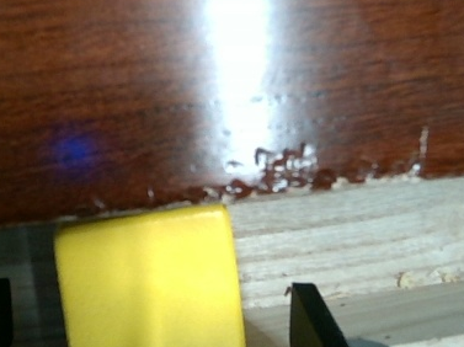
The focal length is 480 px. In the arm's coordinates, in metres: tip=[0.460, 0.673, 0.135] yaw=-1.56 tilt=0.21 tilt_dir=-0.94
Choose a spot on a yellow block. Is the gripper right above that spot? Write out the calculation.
Yellow block: pixel (148, 299)
Where the gripper would land: (155, 294)
Error right in the image ≈ -0.006 m
Error up in the image ≈ 0.010 m
Image right, in the arm's axes = (cos(yaw), sin(yaw)) = (cos(-1.56), sin(-1.56)) = (0.011, -1.000)
Image up, in the arm's axes = (-sin(yaw), cos(yaw)) = (1.000, 0.011)
Move = error right × image right + error up × image up = -0.006 × (0.011, -1.000) + 0.010 × (1.000, 0.011) = (0.010, 0.006) m
Goal = tip + move = (0.460, 0.673) + (0.010, 0.006) = (0.470, 0.679) m
Length of the move = √(0.010² + 0.006²) = 0.012 m
Lined up (within 0.02 m)? 0.012 < 0.02, so yes
